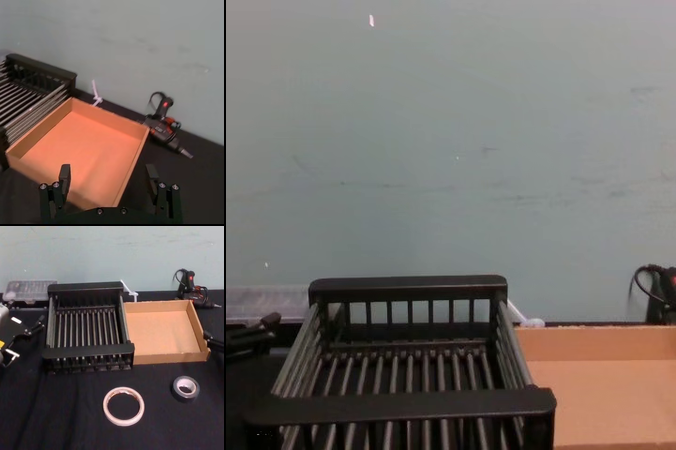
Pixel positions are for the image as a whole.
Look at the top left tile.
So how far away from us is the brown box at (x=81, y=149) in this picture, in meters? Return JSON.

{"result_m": 0.38}

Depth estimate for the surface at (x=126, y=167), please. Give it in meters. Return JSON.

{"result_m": 0.36}

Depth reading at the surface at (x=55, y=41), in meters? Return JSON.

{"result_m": 0.52}

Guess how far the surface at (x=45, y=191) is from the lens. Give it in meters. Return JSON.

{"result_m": 0.14}

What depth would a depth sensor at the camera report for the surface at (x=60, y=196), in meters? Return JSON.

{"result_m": 0.14}

